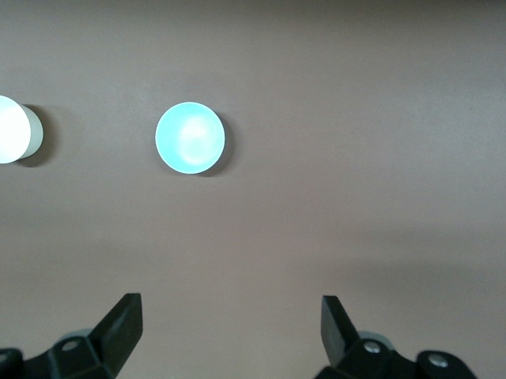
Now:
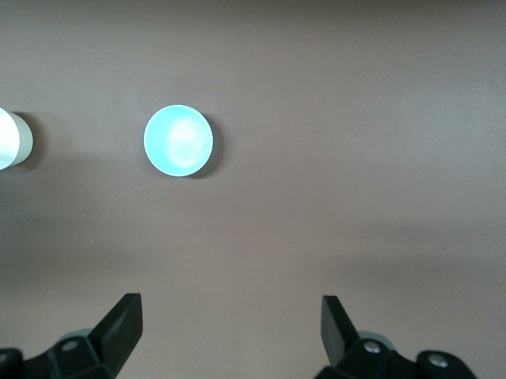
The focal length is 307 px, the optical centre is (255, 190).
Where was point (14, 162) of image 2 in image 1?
[24, 155]
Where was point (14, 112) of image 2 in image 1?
[26, 105]
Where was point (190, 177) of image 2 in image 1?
[200, 174]
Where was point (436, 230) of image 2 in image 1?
[444, 235]
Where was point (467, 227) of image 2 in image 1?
[476, 233]
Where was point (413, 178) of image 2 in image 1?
[423, 181]
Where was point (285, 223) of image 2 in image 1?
[294, 223]
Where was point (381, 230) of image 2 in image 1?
[390, 233]
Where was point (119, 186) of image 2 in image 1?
[128, 182]
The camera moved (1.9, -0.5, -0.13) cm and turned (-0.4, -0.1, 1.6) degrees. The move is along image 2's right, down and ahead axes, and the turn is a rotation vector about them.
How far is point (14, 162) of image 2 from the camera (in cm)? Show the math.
Same point in image 1: (24, 155)
Lens distortion: small
Corrected for the turn = (24, 155) rotated by (0.4, 0.1, -1.6) degrees = (24, 159)
Shift in x = 24 − 14 = 10 px
Pixels from centre = 24 − 255 = -231 px
Depth = (focal length × move right − pixels from centre × move ahead) / shift = (307 × 1.9 − (-231) × (-0.13)) / 10 = (583.3 − 30.03) / 10 = 553.27 / 10 = 55.3 cm
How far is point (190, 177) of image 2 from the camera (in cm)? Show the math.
Same point in image 1: (200, 174)
Lens distortion: small
Corrected for the turn = (200, 174) rotated by (0.4, 0.1, -1.6) degrees = (200, 173)
Shift in x = 200 − 190 = 10 px
Pixels from centre = 200 − 255 = -55 px
Depth = (focal length × move right − pixels from centre × move ahead) / shift = (307 × 1.9 − (-55) × (-0.13)) / 10 = (583.3 − 7.15) / 10 = 576.15 / 10 = 57.6 cm
